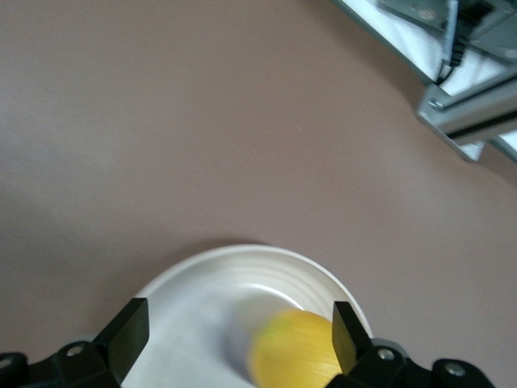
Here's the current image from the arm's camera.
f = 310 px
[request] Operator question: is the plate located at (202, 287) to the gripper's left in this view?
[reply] Yep.
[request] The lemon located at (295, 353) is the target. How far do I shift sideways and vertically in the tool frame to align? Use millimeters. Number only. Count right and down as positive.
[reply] (30, 28)
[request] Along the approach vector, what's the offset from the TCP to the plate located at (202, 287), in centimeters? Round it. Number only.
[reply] 5
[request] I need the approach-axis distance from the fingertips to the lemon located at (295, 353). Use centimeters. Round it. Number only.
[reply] 1
